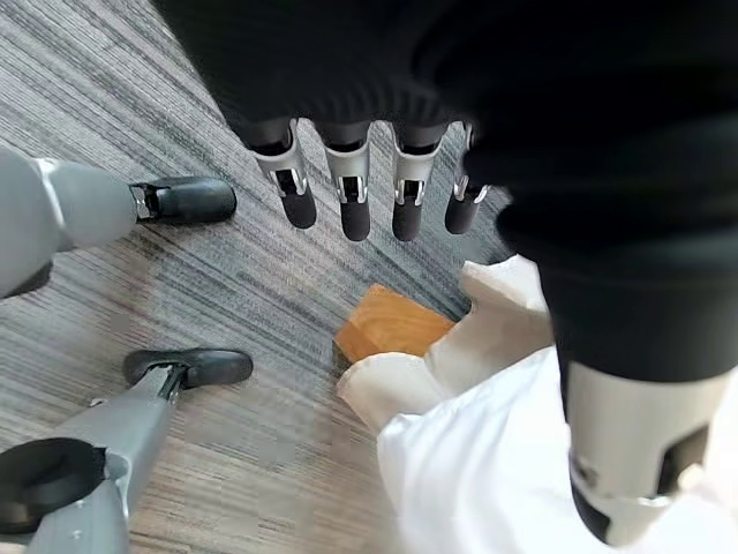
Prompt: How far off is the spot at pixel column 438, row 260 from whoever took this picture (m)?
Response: Depth: 0.672 m.

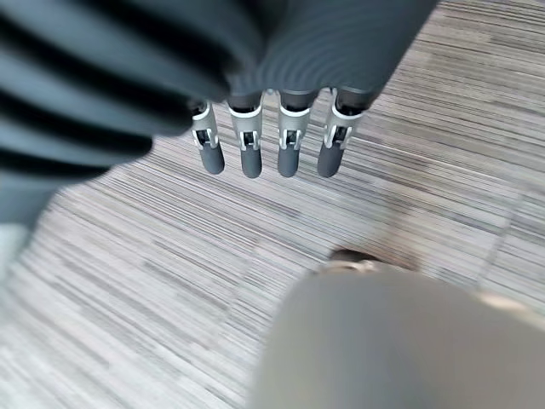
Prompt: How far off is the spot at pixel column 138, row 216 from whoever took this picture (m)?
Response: Depth: 0.654 m.

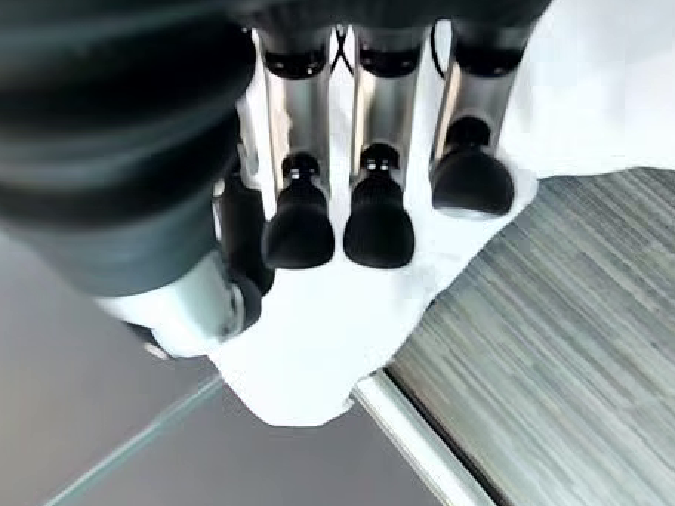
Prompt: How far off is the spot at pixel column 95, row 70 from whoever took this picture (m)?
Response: Depth: 0.084 m.

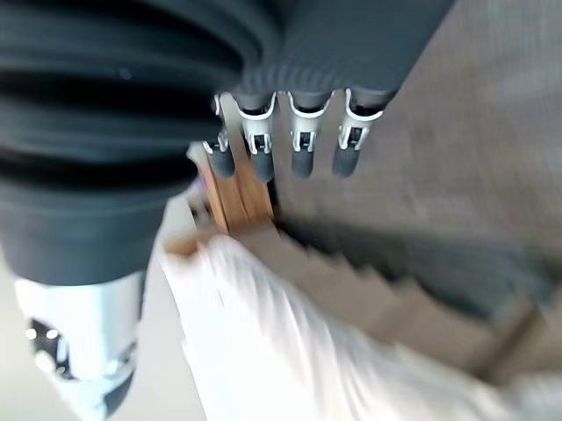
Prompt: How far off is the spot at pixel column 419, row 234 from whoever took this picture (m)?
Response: Depth: 0.779 m.

